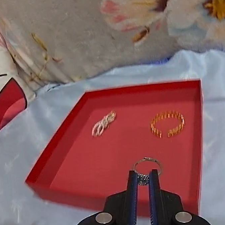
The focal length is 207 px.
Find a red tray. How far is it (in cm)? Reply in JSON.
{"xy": [109, 164], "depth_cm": 32.0}
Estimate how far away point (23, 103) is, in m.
0.545
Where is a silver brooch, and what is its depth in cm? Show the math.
Pixel: (104, 123)
Edge pixels: (92, 135), (115, 111)
Size in the image = √((115 − 92)² + (135 − 111)²) = 33 px
Real size ≈ 6.6 cm
Distance = focal length × real size ÷ size in the image = 207 × 6.6 ÷ 33 = 41.4 cm
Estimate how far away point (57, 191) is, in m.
0.238
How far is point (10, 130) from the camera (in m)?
0.488
